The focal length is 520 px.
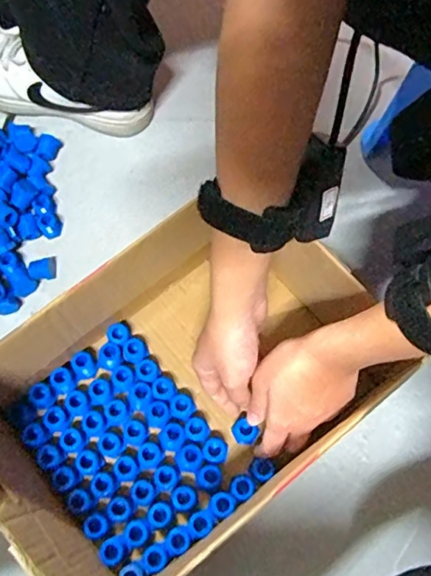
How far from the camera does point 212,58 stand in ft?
2.157

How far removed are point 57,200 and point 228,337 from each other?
0.993ft

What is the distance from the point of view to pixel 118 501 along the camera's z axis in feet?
1.451

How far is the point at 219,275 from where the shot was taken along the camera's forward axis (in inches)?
13.69

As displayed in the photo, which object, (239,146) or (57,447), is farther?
(57,447)

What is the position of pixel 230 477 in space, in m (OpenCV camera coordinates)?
(0.013, 0.172, 0.471)

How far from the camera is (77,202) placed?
0.579 meters

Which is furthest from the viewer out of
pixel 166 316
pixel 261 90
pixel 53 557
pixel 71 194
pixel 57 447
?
pixel 71 194

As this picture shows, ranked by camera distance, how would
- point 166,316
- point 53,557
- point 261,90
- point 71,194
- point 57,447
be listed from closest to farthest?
1. point 261,90
2. point 53,557
3. point 57,447
4. point 166,316
5. point 71,194

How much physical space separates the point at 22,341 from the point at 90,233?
188 mm

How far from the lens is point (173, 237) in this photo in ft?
1.469

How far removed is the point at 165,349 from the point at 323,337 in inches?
7.92

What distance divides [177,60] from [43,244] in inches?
11.12

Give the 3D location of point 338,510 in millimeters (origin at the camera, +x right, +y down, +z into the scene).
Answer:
(110, 200, 467)

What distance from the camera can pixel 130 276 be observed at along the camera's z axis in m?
0.450

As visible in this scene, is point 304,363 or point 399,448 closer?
point 304,363

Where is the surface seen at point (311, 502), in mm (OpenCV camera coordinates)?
(87, 196, 474)

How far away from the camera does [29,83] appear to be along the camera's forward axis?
56.2 cm

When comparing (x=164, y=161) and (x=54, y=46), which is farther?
(x=164, y=161)

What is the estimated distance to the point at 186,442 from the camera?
1.513ft

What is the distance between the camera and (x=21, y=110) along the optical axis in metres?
0.604

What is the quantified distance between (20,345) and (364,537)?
0.334 metres

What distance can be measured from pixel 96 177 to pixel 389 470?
431mm
